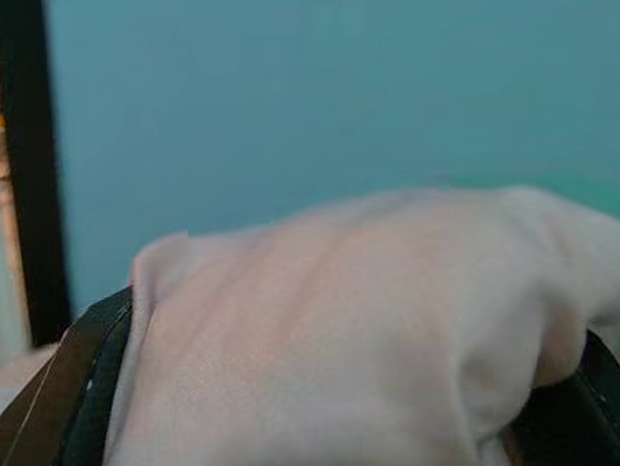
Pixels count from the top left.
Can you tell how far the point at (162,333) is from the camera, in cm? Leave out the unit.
8.0
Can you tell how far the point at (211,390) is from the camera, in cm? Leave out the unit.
6.6
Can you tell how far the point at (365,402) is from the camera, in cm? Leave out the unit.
6.3
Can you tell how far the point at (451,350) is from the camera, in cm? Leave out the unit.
6.3
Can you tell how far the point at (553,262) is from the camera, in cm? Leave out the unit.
7.3
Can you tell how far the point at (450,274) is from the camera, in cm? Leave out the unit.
6.6
